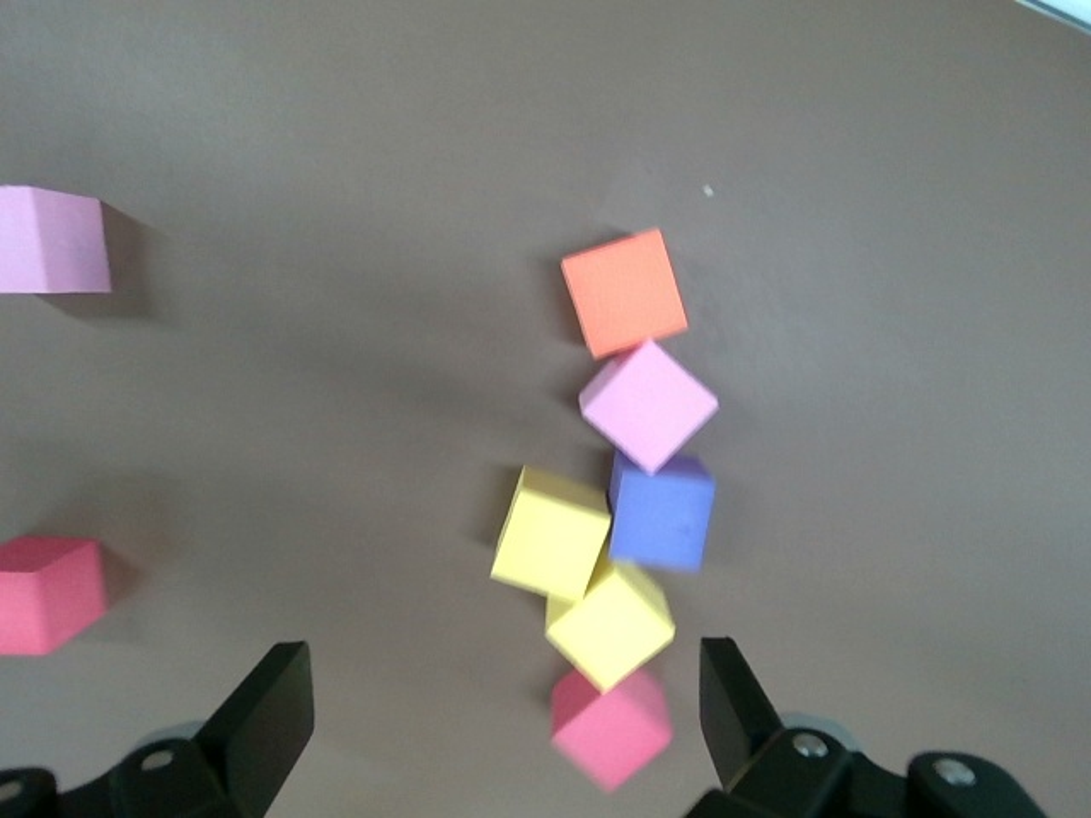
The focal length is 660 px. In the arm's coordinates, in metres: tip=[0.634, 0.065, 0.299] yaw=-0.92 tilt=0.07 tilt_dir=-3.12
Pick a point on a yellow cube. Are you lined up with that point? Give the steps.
Yellow cube: pixel (554, 532)
Going straight down, the gripper lands at: (547, 421)
Gap right in the image ≈ 0.005 m
Gap up in the image ≈ -0.061 m
Image right, in the arm's axes = (cos(yaw), sin(yaw)) = (cos(-0.92), sin(-0.92)) = (0.606, -0.796)
Image up, in the arm's axes = (-sin(yaw), cos(yaw)) = (0.796, 0.606)
Move = gap right × image right + gap up × image up = 0.005 × (0.606, -0.796) + (-0.061) × (0.796, 0.606) = (-0.046, -0.041) m
New position = tip + move = (0.634, 0.065) + (-0.046, -0.041) = (0.588, 0.024) m
Distance to move = √((-0.046)² + (-0.041)²) = 0.062 m
Lined up (within 0.02 m)? 0.062 ≥ 0.02, so no
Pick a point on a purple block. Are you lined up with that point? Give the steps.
Purple block: pixel (51, 230)
Going straight down, the gripper lands at: (547, 421)
Gap right in the image ≈ -0.305 m
Gap up in the image ≈ 0.131 m
Image right, in the arm's axes = (cos(yaw), sin(yaw)) = (cos(-0.92), sin(-0.92)) = (0.606, -0.796)
Image up, in the arm's axes = (-sin(yaw), cos(yaw)) = (0.796, 0.606)
Move = gap right × image right + gap up × image up = -0.305 × (0.606, -0.796) + 0.131 × (0.796, 0.606) = (-0.081, 0.322) m
New position = tip + move = (0.634, 0.065) + (-0.081, 0.322) = (0.553, 0.387) m
Distance to move = √((-0.081)² + 0.322²) = 0.332 m
Lined up (within 0.02 m)? 0.332 ≥ 0.02, so no
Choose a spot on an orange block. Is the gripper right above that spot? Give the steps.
Orange block: pixel (623, 285)
Going straight down, the gripper lands at: (547, 421)
Gap right in the image ≈ 0.047 m
Gap up in the image ≈ 0.093 m
Image right, in the arm's axes = (cos(yaw), sin(yaw)) = (cos(-0.92), sin(-0.92)) = (0.606, -0.796)
Image up, in the arm's axes = (-sin(yaw), cos(yaw)) = (0.796, 0.606)
Move = gap right × image right + gap up × image up = 0.047 × (0.606, -0.796) + 0.093 × (0.796, 0.606) = (0.103, 0.019) m
New position = tip + move = (0.634, 0.065) + (0.103, 0.019) = (0.737, 0.084) m
Distance to move = √(0.103² + 0.019²) = 0.105 m
Lined up (within 0.02 m)? 0.105 ≥ 0.02, so no
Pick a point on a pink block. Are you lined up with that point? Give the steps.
Pink block: pixel (51, 575)
Going straight down, the gripper lands at: (547, 421)
Gap right in the image ≈ -0.340 m
Gap up in the image ≈ -0.097 m
Image right, in the arm's axes = (cos(yaw), sin(yaw)) = (cos(-0.92), sin(-0.92)) = (0.606, -0.796)
Image up, in the arm's axes = (-sin(yaw), cos(yaw)) = (0.796, 0.606)
Move = gap right × image right + gap up × image up = -0.340 × (0.606, -0.796) + (-0.097) × (0.796, 0.606) = (-0.283, 0.212) m
New position = tip + move = (0.634, 0.065) + (-0.283, 0.212) = (0.351, 0.277) m
Distance to move = √((-0.283)² + 0.212²) = 0.354 m
Lined up (within 0.02 m)? 0.354 ≥ 0.02, so no
